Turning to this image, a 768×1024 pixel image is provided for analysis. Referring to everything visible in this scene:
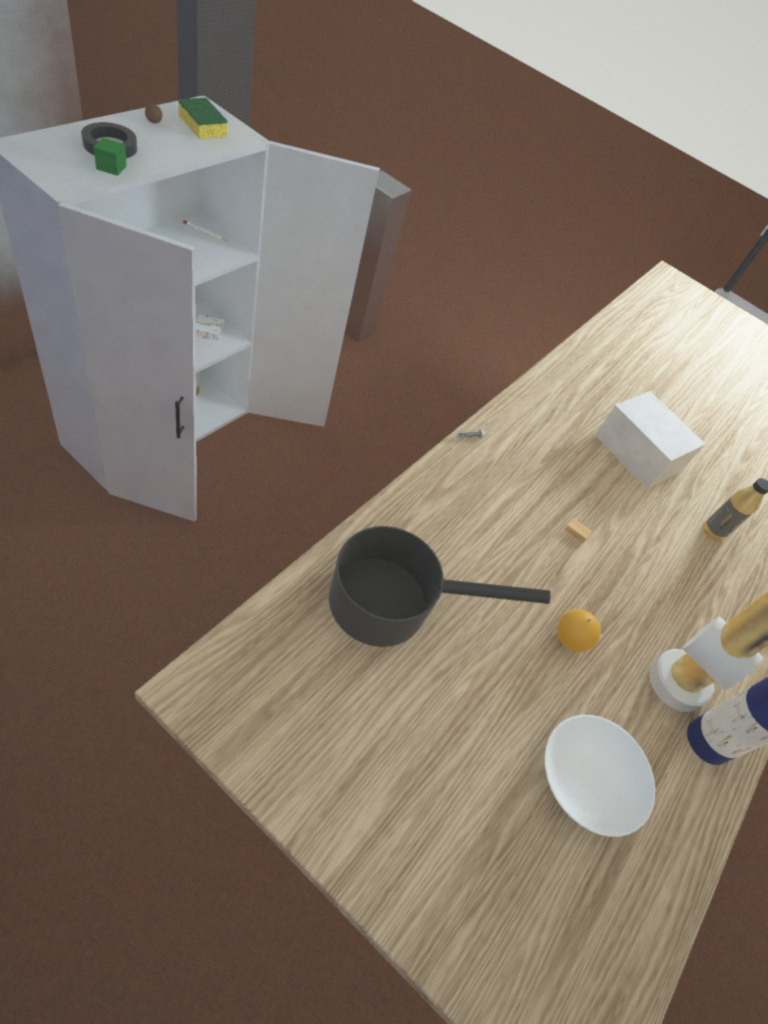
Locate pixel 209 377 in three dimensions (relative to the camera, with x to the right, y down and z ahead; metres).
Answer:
(-0.633, -0.488, 2.419)

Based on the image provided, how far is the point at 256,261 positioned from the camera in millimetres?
1901

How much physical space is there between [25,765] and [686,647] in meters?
1.481

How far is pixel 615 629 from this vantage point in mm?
1173

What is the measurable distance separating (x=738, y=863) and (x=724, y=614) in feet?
3.315

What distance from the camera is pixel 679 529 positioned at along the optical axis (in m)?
1.354

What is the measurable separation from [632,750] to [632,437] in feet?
2.150

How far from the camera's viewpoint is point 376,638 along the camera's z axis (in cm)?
102.9

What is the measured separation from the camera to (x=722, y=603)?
1263mm

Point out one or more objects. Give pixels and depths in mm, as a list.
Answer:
- bowl [600, 775]: 1005 mm
- bottle [735, 510]: 1289 mm

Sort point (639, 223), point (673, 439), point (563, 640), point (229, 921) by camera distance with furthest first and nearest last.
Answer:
point (639, 223)
point (229, 921)
point (673, 439)
point (563, 640)

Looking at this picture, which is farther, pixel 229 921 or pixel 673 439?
pixel 229 921

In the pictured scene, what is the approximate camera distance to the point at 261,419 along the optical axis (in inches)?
93.99

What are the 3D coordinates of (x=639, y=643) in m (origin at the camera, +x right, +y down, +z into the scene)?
(0.447, 0.230, 1.167)

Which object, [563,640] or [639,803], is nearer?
[639,803]

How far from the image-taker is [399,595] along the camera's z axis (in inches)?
43.81

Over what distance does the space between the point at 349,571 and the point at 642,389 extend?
3.036 feet

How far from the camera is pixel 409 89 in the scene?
14.312 ft
